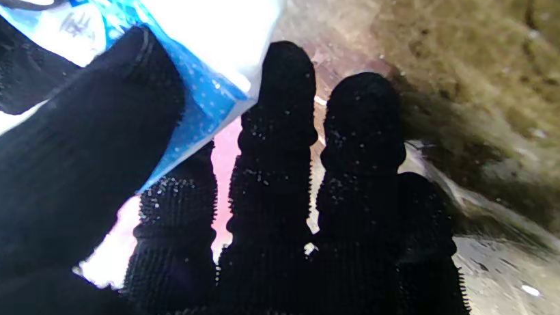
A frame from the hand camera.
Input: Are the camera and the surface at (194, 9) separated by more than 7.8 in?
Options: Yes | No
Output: No
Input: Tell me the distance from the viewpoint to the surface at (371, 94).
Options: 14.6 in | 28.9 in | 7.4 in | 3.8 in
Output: 3.8 in
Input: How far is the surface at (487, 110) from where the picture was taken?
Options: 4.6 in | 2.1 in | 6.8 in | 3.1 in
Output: 3.1 in
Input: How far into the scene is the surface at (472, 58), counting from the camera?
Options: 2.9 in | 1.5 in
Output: 2.9 in
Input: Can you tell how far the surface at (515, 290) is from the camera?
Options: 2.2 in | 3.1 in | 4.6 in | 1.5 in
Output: 4.6 in
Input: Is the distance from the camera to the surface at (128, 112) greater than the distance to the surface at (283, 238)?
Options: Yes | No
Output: No
